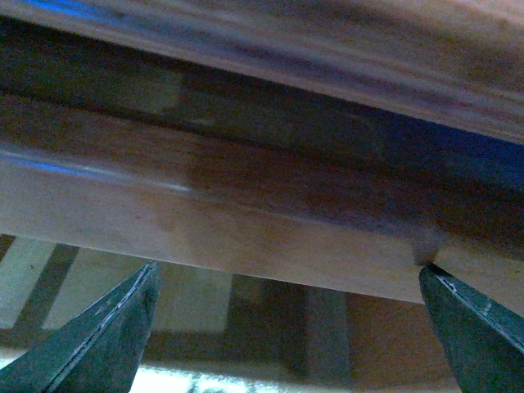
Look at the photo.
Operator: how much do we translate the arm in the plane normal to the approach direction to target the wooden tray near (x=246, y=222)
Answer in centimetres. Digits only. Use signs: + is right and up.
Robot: [-1.2, 2.1]
